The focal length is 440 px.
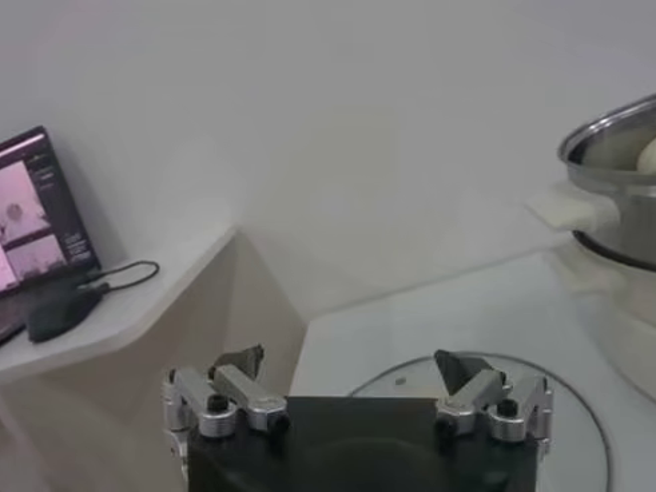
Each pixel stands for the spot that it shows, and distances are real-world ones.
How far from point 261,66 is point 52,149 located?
370 millimetres

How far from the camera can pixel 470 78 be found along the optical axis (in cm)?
63.9

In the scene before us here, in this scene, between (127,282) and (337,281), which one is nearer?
(127,282)

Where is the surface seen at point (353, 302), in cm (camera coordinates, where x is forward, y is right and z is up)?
(75.8, 4.4, -9.8)

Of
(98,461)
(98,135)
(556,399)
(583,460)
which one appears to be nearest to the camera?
(583,460)

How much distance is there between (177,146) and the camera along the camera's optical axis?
2.393 feet

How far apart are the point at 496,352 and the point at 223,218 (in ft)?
1.565

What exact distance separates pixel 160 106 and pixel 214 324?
1.261 feet

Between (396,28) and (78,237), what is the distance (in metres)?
0.609

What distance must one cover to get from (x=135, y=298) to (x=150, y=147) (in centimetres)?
31.6

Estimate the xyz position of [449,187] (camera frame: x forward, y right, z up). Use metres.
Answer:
(0.688, 0.190, 0.090)

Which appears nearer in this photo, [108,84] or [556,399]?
[556,399]

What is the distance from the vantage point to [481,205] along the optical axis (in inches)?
27.12

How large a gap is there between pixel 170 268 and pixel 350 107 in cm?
35.5

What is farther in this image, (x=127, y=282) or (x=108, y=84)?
(x=108, y=84)

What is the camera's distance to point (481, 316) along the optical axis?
59.4 centimetres

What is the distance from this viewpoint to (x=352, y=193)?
71.1cm

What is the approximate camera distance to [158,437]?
0.895 m

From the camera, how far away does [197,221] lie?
0.761m

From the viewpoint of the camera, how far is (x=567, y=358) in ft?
1.508

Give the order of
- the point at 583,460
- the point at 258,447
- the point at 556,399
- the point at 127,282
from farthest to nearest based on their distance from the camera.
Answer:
the point at 127,282 > the point at 556,399 > the point at 583,460 > the point at 258,447

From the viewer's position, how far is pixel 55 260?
2.497ft

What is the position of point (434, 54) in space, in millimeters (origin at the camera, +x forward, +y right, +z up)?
(637, 155, 276)
